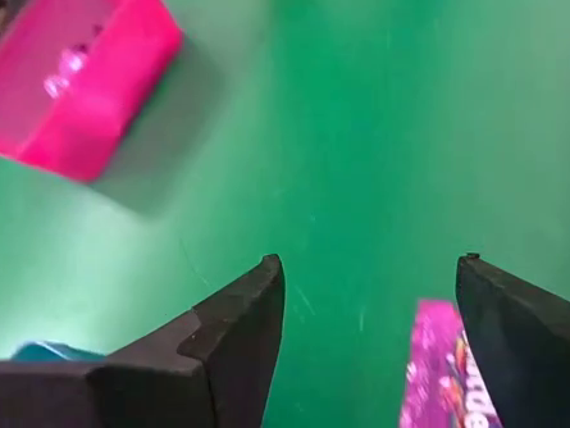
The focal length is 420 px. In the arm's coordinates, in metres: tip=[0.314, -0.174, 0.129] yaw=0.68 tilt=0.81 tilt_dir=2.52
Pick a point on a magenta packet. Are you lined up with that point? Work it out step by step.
Magenta packet: pixel (445, 370)
Where the gripper would land if lowered vertically: (419, 334)
Error right in the image: about 0.012 m
Error up in the image: about -0.019 m
Image right, in the arm's axes = (cos(yaw), sin(yaw)) = (cos(0.68), sin(0.68)) = (0.778, 0.629)
Image up, in the arm's axes = (-sin(yaw), cos(yaw)) = (-0.629, 0.778)
Move = error right * image right + error up * image up = 0.012 * (0.778, 0.629) + (-0.019) * (-0.629, 0.778) = (0.021, -0.007) m
Goal = tip + move = (0.314, -0.174) + (0.021, -0.007) = (0.335, -0.181) m
Length of the move = sqrt(0.021^2 + (-0.007)^2) = 0.022 m
Lined up (within 0.02 m)? 0.022 >= 0.02, so no
